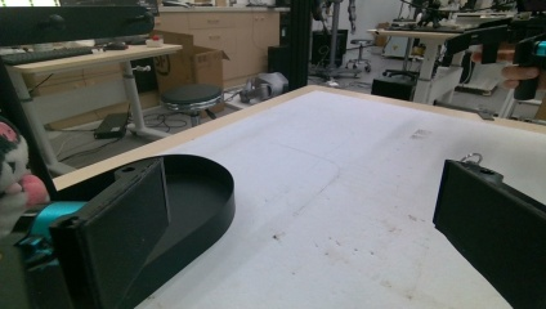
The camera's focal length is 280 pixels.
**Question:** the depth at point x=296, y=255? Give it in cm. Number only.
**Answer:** 24.8

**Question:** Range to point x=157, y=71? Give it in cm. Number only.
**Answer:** 241.0

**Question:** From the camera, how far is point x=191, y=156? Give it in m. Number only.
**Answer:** 0.348

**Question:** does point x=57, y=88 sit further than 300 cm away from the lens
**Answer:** no

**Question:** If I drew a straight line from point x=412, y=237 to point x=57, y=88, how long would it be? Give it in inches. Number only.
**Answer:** 76.3

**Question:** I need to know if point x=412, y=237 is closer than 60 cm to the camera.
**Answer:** yes

